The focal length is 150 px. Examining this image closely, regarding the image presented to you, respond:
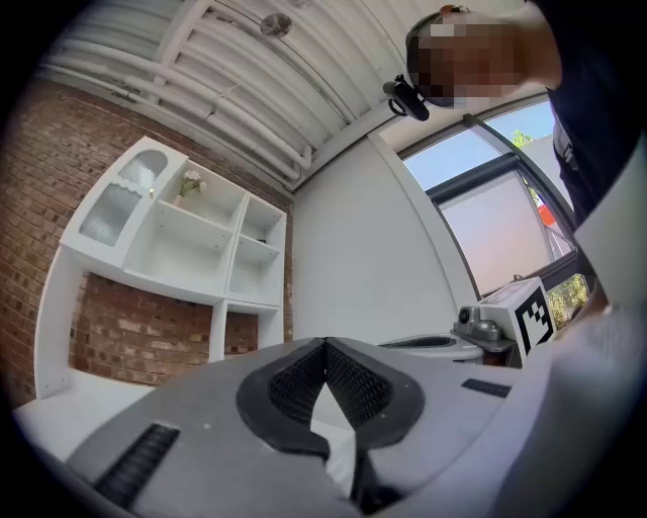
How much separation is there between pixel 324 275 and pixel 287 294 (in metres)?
0.368

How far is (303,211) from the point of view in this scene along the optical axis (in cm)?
155.7

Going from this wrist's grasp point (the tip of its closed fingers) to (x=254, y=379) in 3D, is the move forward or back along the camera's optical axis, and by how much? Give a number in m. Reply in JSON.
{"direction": "back", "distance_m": 0.061}

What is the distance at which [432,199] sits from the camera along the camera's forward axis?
91.9 cm

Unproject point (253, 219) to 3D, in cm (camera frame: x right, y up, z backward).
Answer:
(-51.4, 28.5, -103.5)

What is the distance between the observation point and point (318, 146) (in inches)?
60.79

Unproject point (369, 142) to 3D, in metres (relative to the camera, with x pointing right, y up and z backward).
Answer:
(0.447, 1.139, -1.254)

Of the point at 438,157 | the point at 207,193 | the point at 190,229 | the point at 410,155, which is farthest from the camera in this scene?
the point at 410,155

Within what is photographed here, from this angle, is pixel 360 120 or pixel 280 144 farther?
pixel 360 120

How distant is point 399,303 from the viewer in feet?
2.318

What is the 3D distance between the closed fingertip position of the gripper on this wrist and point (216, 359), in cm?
69.4

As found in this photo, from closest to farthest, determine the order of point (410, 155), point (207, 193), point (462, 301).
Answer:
point (462, 301) → point (207, 193) → point (410, 155)

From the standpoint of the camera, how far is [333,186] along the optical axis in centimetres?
137.4

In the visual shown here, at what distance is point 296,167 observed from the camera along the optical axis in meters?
1.496

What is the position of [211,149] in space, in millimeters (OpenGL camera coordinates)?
(-1070, 1041, -1076)

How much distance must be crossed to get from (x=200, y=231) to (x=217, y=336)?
515 millimetres

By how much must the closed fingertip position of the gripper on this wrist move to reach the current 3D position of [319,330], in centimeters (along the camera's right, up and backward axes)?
(-3.4, -43.1, -85.6)

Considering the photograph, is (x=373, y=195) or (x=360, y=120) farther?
(x=360, y=120)

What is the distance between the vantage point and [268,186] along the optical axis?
153.6 cm

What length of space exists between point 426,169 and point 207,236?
5.417 ft

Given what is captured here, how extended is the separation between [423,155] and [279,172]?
4.643 ft

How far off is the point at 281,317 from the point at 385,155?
4.511 ft

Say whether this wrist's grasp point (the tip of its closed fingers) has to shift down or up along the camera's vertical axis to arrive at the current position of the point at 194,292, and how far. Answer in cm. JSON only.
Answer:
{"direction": "down", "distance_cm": 8.5}

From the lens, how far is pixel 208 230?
0.651 meters

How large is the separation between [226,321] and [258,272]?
0.372 m

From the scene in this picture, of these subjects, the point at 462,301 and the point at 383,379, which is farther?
the point at 462,301

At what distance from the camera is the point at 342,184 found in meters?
1.297
